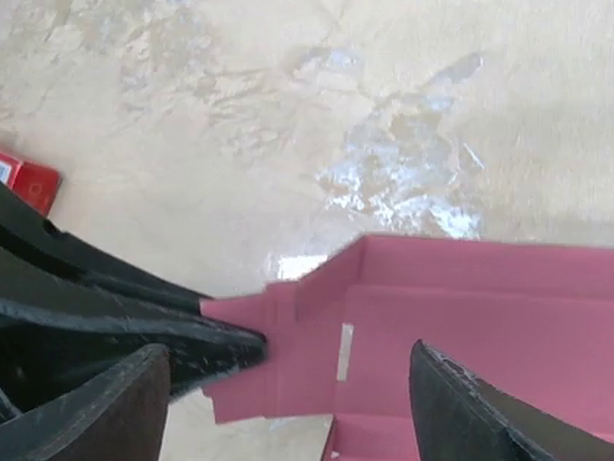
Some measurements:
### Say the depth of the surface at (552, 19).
~32 centimetres.

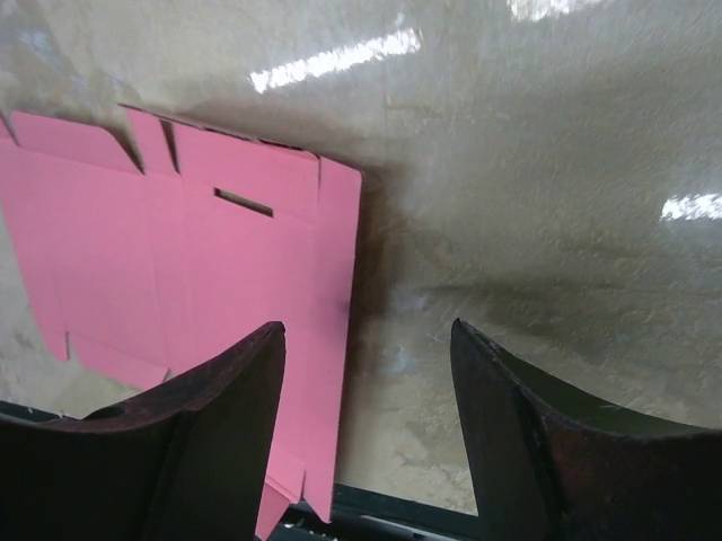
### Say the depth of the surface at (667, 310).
~13 centimetres.

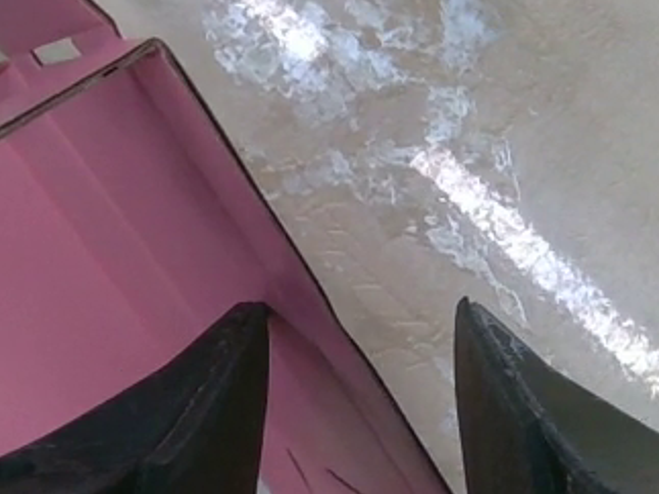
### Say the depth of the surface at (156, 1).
~28 centimetres.

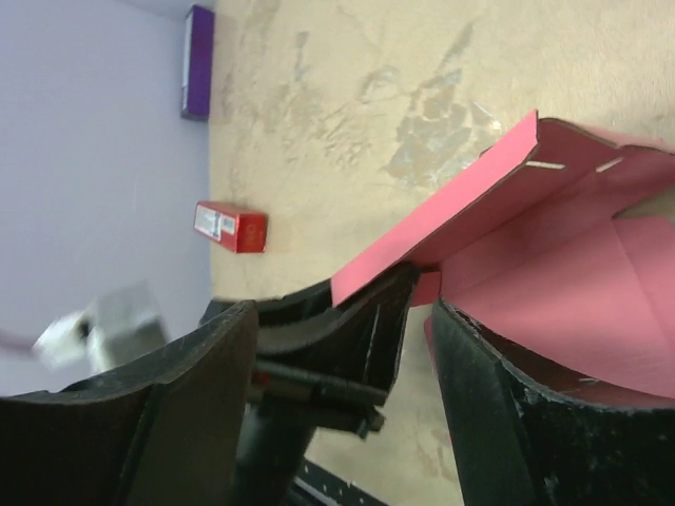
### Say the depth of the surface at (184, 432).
~8 centimetres.

